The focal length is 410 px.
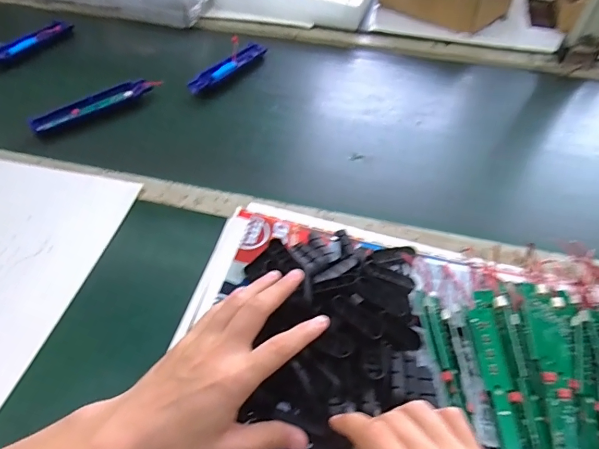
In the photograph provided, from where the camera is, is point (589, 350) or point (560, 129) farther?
point (560, 129)

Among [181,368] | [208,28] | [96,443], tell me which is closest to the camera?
[96,443]

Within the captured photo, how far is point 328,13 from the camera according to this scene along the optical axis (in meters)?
0.774

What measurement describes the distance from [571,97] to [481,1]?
0.228m

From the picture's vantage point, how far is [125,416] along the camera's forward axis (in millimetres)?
267

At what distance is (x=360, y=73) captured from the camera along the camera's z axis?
27.38 inches

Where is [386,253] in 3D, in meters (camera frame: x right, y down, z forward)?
(0.086, 0.030, 0.417)

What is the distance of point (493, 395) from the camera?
0.328m

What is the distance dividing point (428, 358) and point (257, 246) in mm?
190

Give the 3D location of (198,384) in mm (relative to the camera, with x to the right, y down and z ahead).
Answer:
(-69, 108, 277)

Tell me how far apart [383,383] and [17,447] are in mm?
254

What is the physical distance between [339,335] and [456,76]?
60.7 centimetres

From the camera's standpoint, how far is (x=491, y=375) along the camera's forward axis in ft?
1.104

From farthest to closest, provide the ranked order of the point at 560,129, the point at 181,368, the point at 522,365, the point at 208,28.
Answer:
the point at 208,28 → the point at 560,129 → the point at 522,365 → the point at 181,368

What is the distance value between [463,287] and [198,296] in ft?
0.829

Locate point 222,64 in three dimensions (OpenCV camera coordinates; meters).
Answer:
(-0.127, -0.262, 0.669)

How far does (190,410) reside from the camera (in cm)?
26.8

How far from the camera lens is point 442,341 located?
357 mm

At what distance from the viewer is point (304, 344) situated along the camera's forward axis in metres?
0.308

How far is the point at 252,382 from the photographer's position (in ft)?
0.935

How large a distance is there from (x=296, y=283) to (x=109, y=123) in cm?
42.6

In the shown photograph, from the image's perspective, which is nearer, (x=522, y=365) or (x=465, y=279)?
(x=522, y=365)
